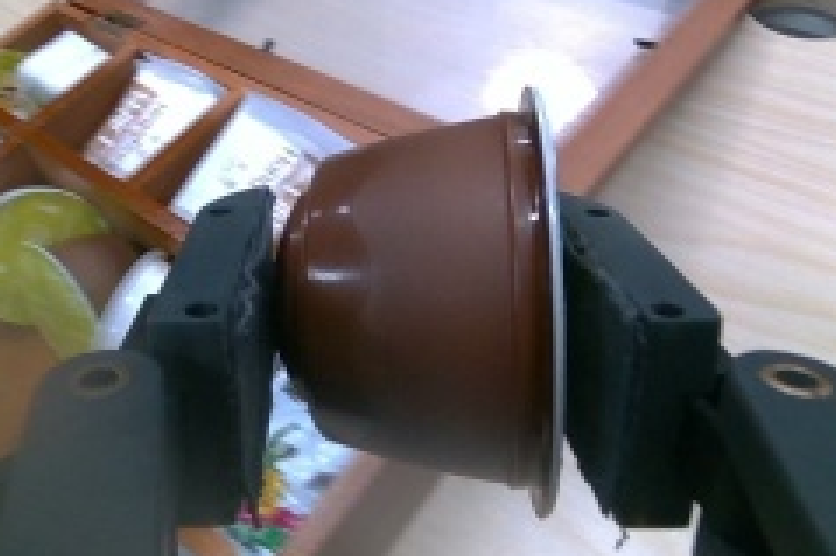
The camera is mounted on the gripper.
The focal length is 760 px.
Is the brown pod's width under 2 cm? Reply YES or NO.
NO.
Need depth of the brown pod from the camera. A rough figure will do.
Roughly 8 cm.
